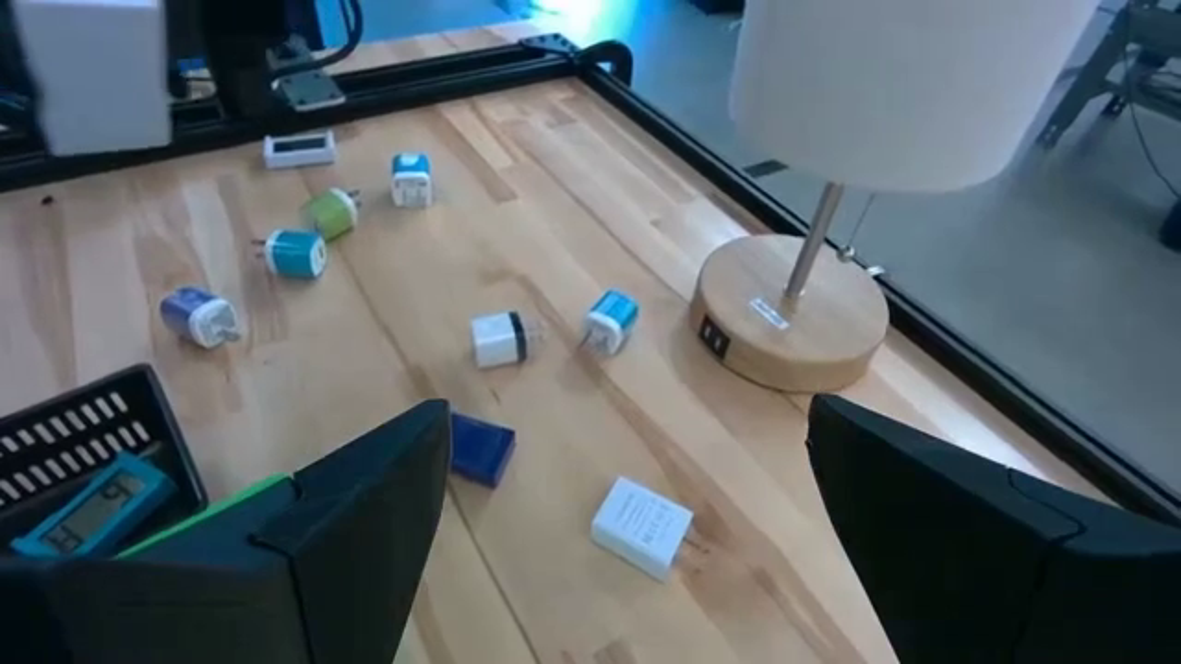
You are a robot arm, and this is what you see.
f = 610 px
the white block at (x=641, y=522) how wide 46 millimetres
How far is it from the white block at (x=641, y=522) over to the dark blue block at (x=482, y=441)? 104 millimetres
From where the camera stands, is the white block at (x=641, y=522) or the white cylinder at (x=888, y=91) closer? the white cylinder
